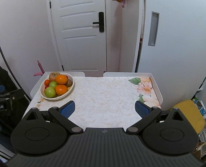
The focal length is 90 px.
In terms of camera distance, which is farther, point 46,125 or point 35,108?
point 35,108

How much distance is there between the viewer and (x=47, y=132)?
0.155ft

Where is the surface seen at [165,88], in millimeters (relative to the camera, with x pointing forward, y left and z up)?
(682, -506, -78)

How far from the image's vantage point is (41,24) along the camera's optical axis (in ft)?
3.001

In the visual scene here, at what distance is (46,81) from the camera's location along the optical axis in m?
0.460

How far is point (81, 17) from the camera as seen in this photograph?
3.414 feet

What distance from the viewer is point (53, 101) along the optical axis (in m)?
0.410

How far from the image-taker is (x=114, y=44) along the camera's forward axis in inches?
50.02

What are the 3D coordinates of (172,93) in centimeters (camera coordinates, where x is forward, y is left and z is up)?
(72.1, -64.3, -13.3)

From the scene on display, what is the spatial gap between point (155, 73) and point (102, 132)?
0.644 meters

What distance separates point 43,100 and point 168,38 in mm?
764

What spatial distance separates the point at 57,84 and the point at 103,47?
1019 mm

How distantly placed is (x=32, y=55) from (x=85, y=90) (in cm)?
90.6

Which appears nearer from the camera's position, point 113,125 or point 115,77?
point 113,125

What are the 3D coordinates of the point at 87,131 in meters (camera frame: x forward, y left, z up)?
(0.055, 0.011, -0.034)

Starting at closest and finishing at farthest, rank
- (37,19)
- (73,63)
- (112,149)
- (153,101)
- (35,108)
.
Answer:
(112,149) < (35,108) < (153,101) < (37,19) < (73,63)

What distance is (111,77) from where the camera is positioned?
1.759 feet

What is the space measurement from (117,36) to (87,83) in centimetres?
94.8

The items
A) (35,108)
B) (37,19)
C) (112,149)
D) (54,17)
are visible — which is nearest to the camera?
(112,149)

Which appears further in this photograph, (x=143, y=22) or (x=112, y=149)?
(x=143, y=22)

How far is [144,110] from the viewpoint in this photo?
99 mm

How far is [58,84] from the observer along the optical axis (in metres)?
0.418

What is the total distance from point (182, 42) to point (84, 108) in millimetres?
684
